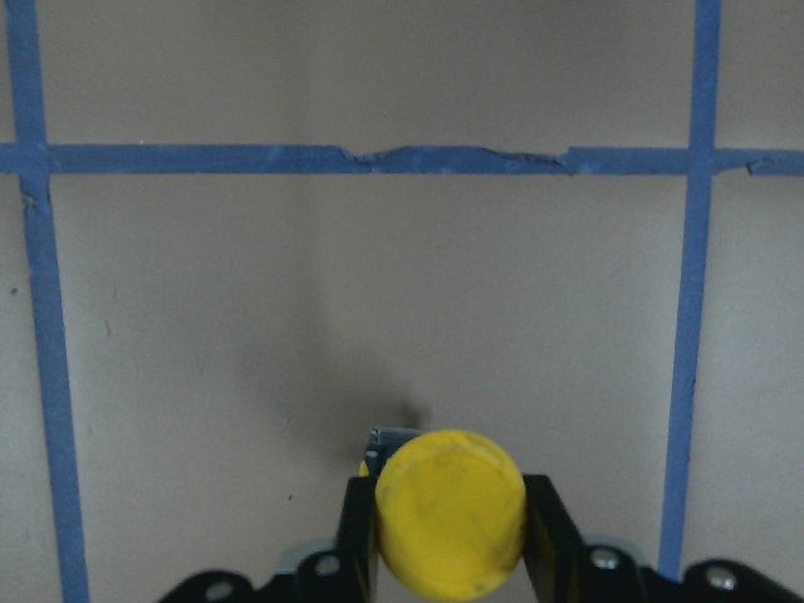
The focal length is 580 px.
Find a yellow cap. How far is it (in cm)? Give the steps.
Pixel: (450, 489)
Endpoints: (378, 515), (524, 515)
Apparent size = 524 − 378 = 146 px
Real size ≈ 3.4 cm
Distance from the camera = focal length × real size ÷ apparent size = 580 × 3.4 ÷ 146 = 13.5 cm
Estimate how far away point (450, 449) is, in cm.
14.0
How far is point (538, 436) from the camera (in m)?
0.230
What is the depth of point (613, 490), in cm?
23.6
